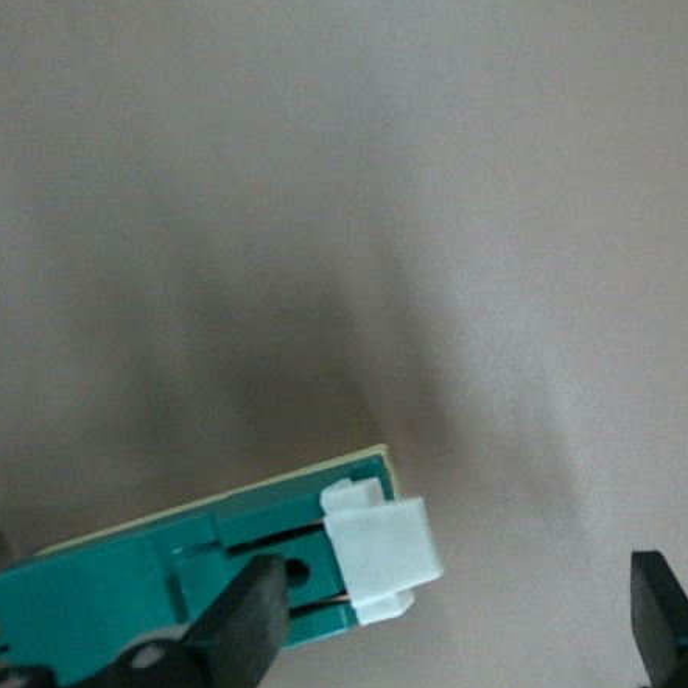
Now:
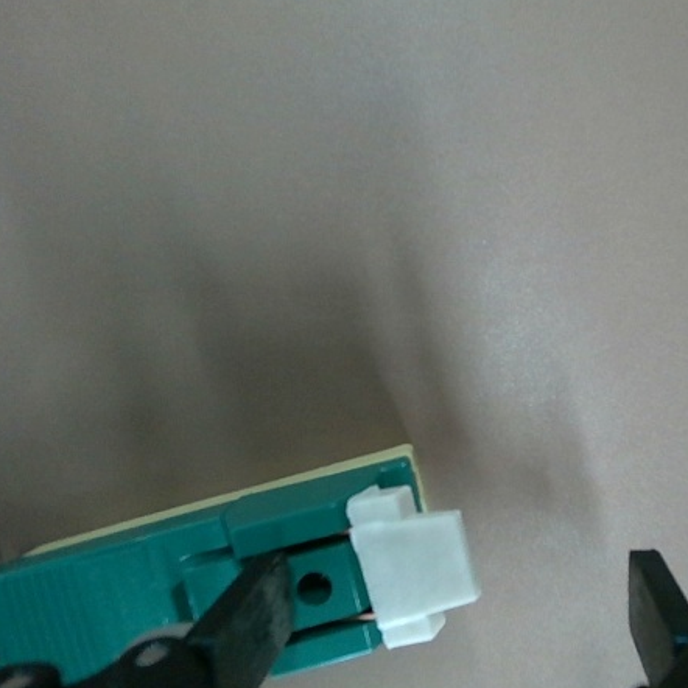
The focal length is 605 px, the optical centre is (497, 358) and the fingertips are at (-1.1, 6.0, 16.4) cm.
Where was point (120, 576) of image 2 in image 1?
[119, 569]
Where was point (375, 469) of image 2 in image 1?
[351, 466]
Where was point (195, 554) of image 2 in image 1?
[187, 548]
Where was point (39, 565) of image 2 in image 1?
[44, 562]
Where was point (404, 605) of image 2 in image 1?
[375, 585]
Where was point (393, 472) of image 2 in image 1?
[366, 467]
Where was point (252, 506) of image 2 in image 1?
[239, 502]
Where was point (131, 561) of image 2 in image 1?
[128, 555]
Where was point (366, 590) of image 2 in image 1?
[340, 573]
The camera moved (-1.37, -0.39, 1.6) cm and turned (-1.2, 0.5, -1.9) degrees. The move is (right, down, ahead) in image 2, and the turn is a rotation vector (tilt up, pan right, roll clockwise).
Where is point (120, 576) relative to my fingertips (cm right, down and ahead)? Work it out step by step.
Match in image 1: (119, 569)
Lens distortion: small
Without the rotation = (119, 569) rotated by (1.2, -0.5, 1.9) degrees = (108, 543)
Shift in y = 543 - 576 = -33 px
Pixels from centre = 543 - 358 = 185 px
Depth = (focal length * move down - pixels from centre * move ahead) / shift = (605 * (-0.39) - 185 * 1.6) / (-33) = (-235.95 - 296) / (-33) = -531.95 / (-33) = 16.1 cm
Right of the camera: about -10.2 cm
Down from the camera: about 5.9 cm
Offset = (right, down, depth) - fingertips = (-10.2, 5.9, 16.1) - (-1.1, 6.0, 16.4) = (-9.1, -0.1, -0.3) cm
Between the fingers? no
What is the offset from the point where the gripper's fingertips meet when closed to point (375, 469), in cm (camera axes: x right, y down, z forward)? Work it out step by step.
Match in image 1: (351, 466)
Lens distortion: small
Without the rotation = (351, 466) rotated by (1.2, -0.5, 1.9) degrees = (343, 448)
Shift in x = 343 - 375 = -32 px
Pixels from centre = 343 - 497 = -154 px
Depth = (focal length * move right - pixels from centre * move ahead) / shift = (605 * (-1.37) - (-154) * 1.6) / (-32) = (-828.85 - (-246.4)) / (-32) = -582.45 / (-32) = 18.2 cm
Right of the camera = (x - centre x) * depth / focal length = (375 - 497) * 18.2 / 605 = -3.7 cm
Down from the camera = (y - centre y) * depth / focal length = (469 - 358) * 18.2 / 605 = 3.3 cm
Offset = (right, down, depth) - fingertips = (-3.7, 3.3, 18.2) - (-1.1, 6.0, 16.4) = (-2.6, -2.7, 1.8) cm
Between the fingers? no
